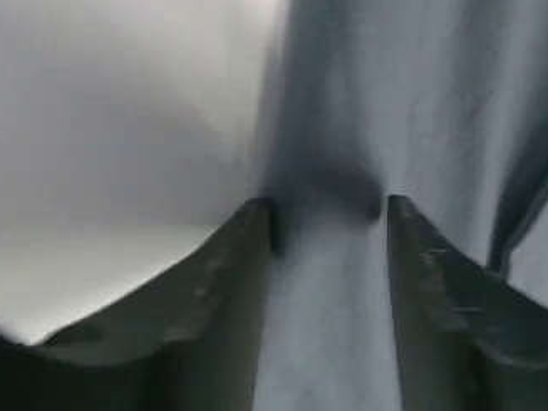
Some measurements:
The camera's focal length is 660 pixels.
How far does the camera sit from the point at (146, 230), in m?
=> roughly 0.134 m
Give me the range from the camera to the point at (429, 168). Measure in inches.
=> roughly 6.8 in
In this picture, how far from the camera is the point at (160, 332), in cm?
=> roughly 7.8 cm
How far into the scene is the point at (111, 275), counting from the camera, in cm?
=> roughly 13.7 cm
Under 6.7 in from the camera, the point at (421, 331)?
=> yes
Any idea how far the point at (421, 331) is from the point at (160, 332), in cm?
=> roughly 4.7 cm
